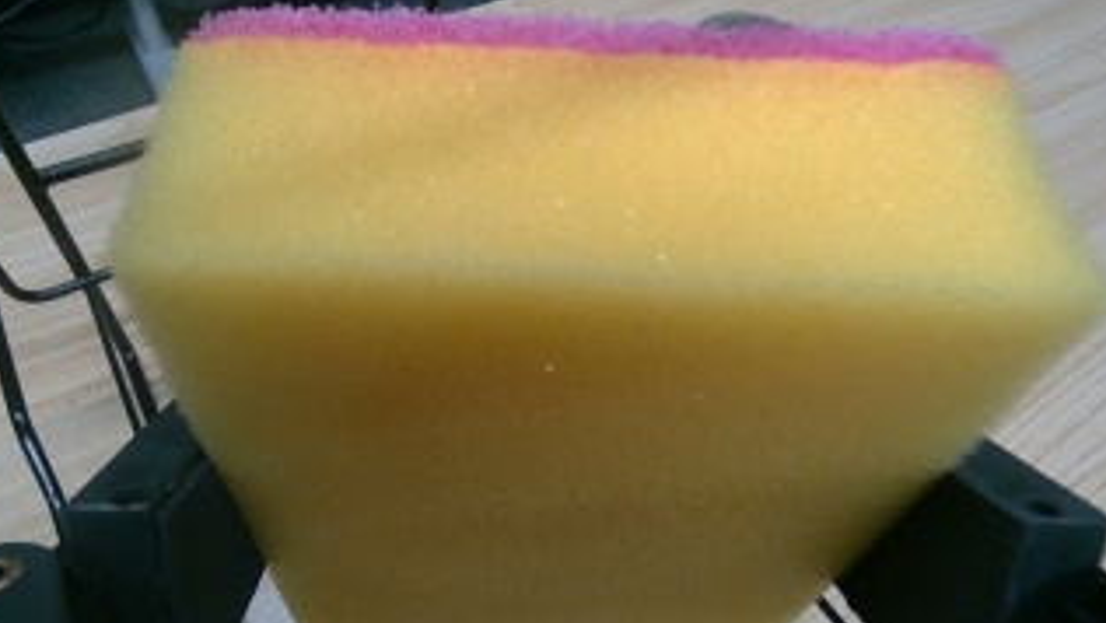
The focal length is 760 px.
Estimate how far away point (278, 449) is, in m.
0.061
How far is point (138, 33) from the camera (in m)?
1.337
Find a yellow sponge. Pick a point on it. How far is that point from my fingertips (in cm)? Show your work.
Where the fingertips would meet: pixel (530, 422), depth ≈ 11.4 cm
Yellow sponge: pixel (600, 355), depth ≈ 4.9 cm
Ahead = object depth − fingertip depth = 4.9 − 11.4 = -6.5 cm
Right of the fingertips ≈ -0.1 cm
Down from the fingertips ≈ -0.9 cm
Total distance = √(ahead² + right² + down²) = √((-6.5)² + (-0.1)² + (-0.9)²) = 6.6 cm
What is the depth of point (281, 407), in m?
0.055
